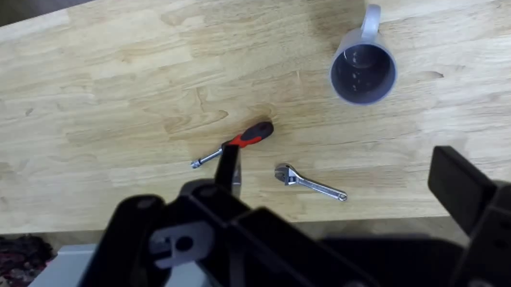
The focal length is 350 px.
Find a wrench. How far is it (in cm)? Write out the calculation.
Pixel: (285, 172)
Edges: (275, 168), (336, 199)
Size in the image = sqrt((336 - 275)^2 + (199 - 168)^2) = 68 px
True size: about 13.4 cm
Depth = focal length * true size / size in the image = 350 * 13.4 / 68 = 69.0 cm
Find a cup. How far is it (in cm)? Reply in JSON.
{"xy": [362, 71], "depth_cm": 54.8}
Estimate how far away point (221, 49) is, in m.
0.61
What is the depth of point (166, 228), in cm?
10.7
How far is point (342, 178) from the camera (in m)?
0.67
